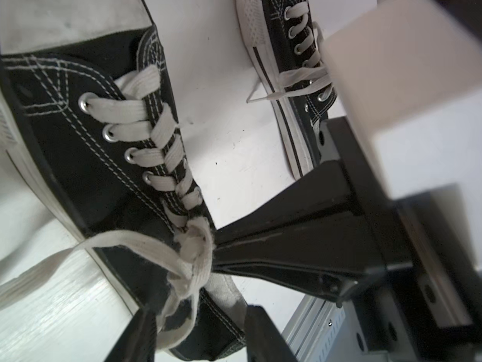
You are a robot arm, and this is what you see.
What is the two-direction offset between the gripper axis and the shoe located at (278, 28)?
right 6.4 cm; up 8.9 cm

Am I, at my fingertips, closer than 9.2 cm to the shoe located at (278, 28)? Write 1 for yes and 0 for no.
0

